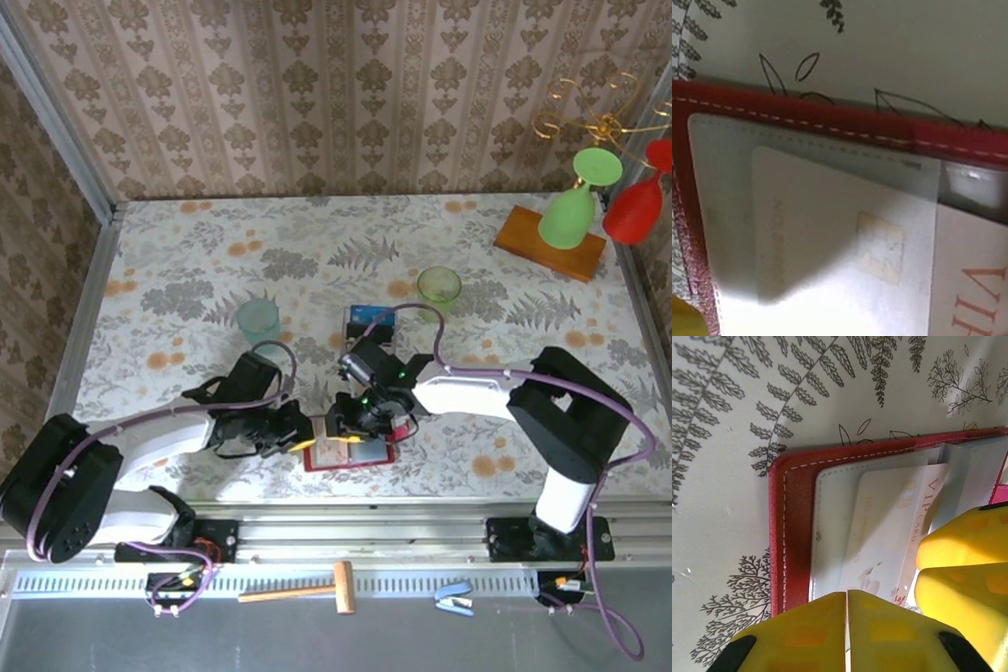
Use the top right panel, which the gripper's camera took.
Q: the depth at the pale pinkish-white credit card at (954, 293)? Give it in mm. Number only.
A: 84
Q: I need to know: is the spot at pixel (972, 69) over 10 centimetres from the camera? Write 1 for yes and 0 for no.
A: 0
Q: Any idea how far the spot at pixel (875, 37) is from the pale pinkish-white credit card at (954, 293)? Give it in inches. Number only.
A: 1.6
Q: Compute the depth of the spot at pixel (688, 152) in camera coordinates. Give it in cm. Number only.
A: 11.4
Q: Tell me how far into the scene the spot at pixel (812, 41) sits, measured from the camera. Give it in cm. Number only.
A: 9.3
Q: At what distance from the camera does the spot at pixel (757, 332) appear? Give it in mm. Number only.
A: 120
